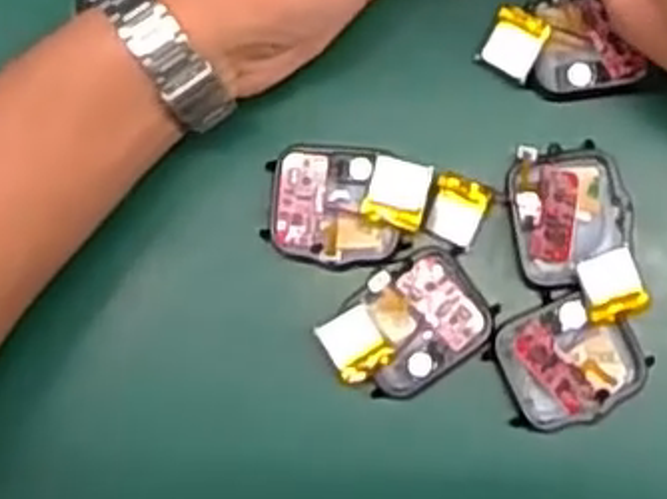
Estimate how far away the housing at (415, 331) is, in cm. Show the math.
Opposite edges: (336, 374), (474, 283)
Actual size ≈ 5.3 cm
Size in pixels = √((474 − 336)² + (374 − 283)²) = 165 px
Focal length ≈ 1150 px
Depth = focal length × actual size / size in pixels = 1150 × 5.3 / 165 = 36.9 cm
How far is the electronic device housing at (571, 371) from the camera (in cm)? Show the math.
Opposite edges: (508, 392), (634, 331)
Actual size ≈ 4.5 cm
Size in pixels = √((634 − 508)² + (392 − 331)²) = 140 px
Depth = focal length × actual size / size in pixels = 1150 × 4.5 / 140 = 37.0 cm
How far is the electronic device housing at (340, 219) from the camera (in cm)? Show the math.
Opposite edges: (269, 206), (426, 206)
Actual size ≈ 5.2 cm
Size in pixels = 426 − 269 = 157 px
Depth = focal length × actual size / size in pixels = 1150 × 5.2 / 157 = 38.1 cm
